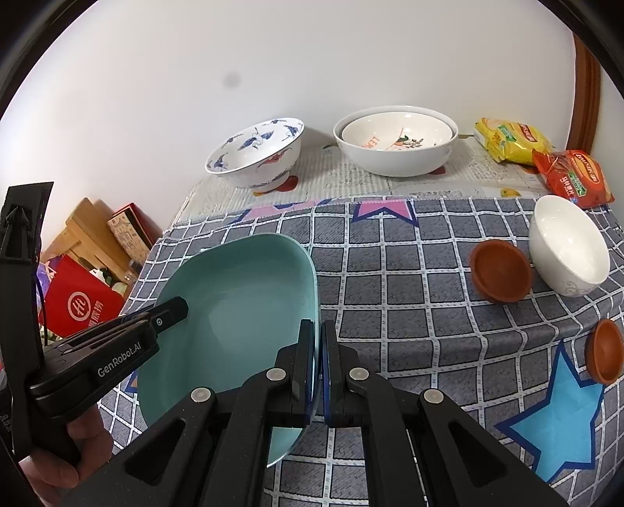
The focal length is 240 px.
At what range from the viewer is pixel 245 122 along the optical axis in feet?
1.354

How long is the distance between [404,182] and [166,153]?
1.769 ft

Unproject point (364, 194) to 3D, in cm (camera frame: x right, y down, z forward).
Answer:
(6.7, -10.0, 32.3)

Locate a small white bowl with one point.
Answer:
(568, 250)

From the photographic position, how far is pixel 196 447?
4.3 cm

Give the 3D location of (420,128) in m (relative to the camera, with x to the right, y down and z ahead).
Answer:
(0.183, -0.243, 0.347)

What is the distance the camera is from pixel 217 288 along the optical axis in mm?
173

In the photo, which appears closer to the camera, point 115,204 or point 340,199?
point 340,199

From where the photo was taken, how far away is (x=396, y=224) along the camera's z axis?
0.897ft

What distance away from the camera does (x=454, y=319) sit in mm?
192

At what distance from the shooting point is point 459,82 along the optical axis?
0.967ft

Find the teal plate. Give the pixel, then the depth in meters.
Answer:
(242, 296), 0.165 meters

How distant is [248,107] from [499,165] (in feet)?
1.569

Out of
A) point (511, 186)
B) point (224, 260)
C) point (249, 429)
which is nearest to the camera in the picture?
point (249, 429)

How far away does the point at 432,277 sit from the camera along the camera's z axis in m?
0.224

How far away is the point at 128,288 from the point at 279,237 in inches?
31.58

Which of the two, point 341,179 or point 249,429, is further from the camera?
point 341,179

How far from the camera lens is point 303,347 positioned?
91mm

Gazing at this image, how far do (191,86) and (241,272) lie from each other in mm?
450
